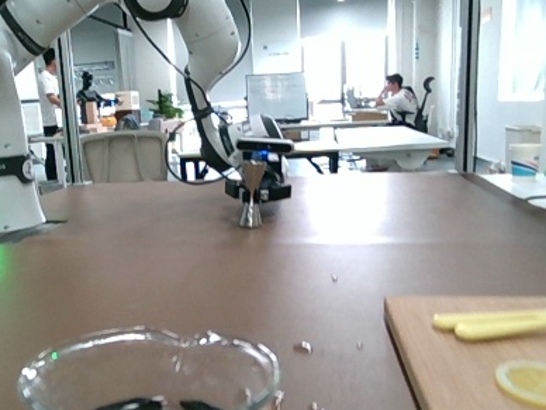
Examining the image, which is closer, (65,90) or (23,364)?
(23,364)

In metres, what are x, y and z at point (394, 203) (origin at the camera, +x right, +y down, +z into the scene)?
(0.250, -0.002, 1.172)

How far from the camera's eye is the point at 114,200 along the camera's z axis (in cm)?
134.6

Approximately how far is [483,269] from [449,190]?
60.9cm

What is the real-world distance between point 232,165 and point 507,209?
528 mm

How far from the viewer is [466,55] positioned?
1493 mm

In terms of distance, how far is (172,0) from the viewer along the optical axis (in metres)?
1.000

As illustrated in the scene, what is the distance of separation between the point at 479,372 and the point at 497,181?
3.600 feet

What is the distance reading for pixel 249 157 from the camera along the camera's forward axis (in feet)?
3.315

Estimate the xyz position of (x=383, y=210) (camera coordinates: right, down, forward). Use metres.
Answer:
(0.215, 0.012, 1.108)

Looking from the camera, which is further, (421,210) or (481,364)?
(421,210)

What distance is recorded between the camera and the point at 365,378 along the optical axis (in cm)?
44.6

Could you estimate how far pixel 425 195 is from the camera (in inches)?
49.30

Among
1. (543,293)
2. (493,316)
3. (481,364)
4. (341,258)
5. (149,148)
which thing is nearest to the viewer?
(481,364)

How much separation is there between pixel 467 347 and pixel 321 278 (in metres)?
0.264

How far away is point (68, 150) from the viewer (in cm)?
165.4

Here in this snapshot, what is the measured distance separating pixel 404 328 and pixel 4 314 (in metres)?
0.433

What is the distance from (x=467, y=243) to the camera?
84.8cm

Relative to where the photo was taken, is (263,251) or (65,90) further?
(65,90)

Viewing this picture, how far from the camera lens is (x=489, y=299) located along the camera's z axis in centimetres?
56.6

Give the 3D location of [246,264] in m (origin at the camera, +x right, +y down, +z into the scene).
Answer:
(-0.038, 0.083, 0.767)

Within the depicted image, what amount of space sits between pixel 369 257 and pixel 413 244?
99mm

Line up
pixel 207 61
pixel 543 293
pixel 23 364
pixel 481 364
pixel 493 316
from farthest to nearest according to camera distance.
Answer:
pixel 207 61, pixel 543 293, pixel 493 316, pixel 23 364, pixel 481 364
